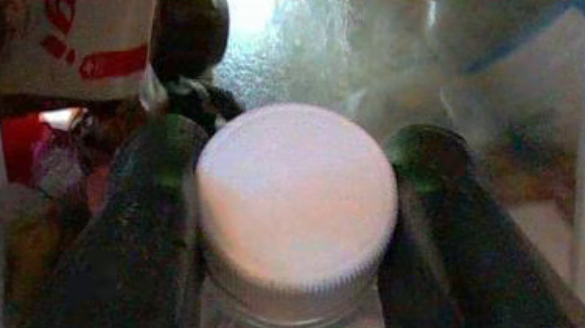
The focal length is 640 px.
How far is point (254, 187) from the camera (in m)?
0.087
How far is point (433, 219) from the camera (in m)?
0.076
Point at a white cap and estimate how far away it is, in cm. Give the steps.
Position in the image: (297, 187)
Endpoints: (297, 104), (297, 322)
Apparent size = 322 - 104 = 218 px
Real size ≈ 3.1 cm
Distance from the camera = focal length · real size / apparent size = 640 · 3.1 / 218 = 9.1 cm
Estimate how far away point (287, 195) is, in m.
0.086
